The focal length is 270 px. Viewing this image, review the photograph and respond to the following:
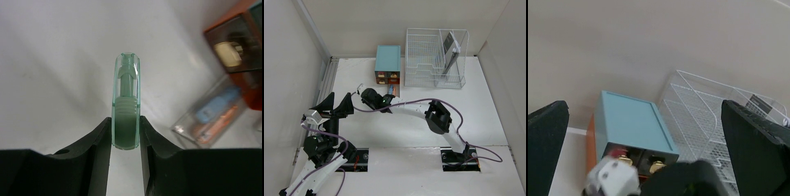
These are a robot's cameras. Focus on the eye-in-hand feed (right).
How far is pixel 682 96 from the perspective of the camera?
0.852 meters

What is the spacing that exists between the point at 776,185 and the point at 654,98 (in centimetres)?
75.9

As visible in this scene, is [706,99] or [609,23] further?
[706,99]

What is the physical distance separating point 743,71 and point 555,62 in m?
0.582

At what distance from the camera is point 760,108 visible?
83.6 cm

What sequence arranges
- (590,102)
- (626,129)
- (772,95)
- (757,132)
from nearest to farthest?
(757,132) → (626,129) → (590,102) → (772,95)

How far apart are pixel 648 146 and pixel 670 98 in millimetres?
297

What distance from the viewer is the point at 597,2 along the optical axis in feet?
2.174

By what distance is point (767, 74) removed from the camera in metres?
0.916

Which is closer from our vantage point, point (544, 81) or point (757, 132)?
point (757, 132)

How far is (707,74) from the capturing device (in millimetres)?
852

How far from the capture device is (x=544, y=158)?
0.390 feet

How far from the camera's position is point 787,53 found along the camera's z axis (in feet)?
2.938

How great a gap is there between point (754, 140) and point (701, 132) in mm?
774

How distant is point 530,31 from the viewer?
65.2 centimetres

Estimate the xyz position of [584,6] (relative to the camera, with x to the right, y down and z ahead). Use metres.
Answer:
(-0.189, -0.233, 0.658)

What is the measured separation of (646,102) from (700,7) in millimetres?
310

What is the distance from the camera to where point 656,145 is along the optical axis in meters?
0.582

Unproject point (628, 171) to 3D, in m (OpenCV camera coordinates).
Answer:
(-0.035, 0.084, 0.311)

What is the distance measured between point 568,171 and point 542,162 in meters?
0.546

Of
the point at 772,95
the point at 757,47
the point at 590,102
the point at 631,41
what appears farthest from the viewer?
the point at 772,95

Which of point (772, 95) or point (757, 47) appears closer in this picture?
point (757, 47)

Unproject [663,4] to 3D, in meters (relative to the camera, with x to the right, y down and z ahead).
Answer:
(0.011, -0.254, 0.708)
